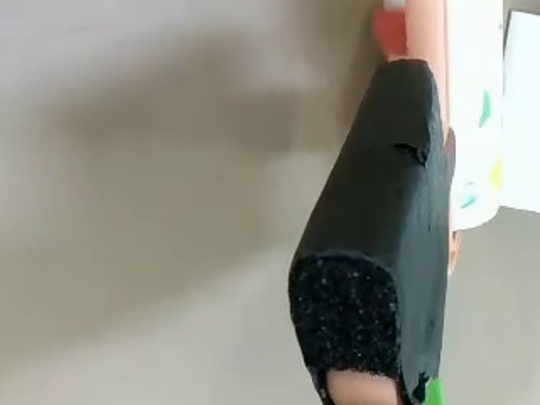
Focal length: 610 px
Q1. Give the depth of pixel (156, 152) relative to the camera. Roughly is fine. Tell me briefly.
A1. The distance from the camera to pixel (156, 152) is 19 cm.

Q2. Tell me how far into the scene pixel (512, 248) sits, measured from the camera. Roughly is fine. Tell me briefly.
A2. The camera is separated from pixel (512, 248) by 34 cm.

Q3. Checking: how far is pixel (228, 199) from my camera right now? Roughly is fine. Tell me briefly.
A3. From the viewpoint of this photo, pixel (228, 199) is 21 cm away.

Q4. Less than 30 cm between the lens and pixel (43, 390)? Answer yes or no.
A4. Yes

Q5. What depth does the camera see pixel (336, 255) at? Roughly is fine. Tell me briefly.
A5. The distance from the camera to pixel (336, 255) is 10 cm.

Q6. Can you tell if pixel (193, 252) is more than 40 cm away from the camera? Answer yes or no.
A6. No

